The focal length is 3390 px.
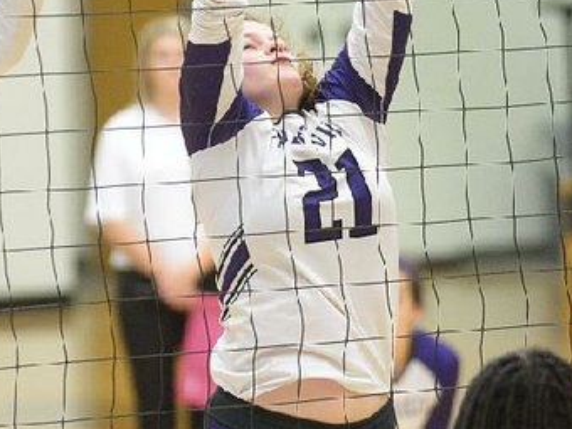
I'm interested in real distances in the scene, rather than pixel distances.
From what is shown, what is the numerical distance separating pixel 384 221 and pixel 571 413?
9.88 feet

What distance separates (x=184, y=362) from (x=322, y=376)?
17.8 feet

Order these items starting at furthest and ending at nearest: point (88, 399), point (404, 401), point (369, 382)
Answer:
point (88, 399) > point (404, 401) > point (369, 382)

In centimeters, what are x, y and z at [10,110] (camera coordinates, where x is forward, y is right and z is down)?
(2445, -199, -75)

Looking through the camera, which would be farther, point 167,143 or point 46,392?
point 46,392

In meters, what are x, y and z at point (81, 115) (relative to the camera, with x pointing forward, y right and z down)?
(26.65, -1.61, -0.78)

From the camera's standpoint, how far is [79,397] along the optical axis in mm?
19637

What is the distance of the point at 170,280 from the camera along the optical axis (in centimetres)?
1274

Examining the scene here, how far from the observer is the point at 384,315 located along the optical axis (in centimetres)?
761

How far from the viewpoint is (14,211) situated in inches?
934

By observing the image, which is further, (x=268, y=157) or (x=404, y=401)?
(x=404, y=401)

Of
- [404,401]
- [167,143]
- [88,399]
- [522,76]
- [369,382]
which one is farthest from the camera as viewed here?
[522,76]

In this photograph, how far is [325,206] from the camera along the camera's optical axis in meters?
7.45

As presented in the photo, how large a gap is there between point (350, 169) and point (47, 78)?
17.9 meters

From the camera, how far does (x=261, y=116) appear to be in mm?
7668

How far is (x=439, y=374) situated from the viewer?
1046 cm

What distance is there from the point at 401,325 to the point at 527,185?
13479mm

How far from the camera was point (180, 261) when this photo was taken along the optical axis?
1279cm

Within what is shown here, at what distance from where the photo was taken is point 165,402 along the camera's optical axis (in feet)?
44.1

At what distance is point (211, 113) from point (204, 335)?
191 inches

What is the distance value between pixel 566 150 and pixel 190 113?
16634 millimetres

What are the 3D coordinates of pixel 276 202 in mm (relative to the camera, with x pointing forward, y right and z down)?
(7456, -20, -26)

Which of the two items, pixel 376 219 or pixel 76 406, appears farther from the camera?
pixel 76 406
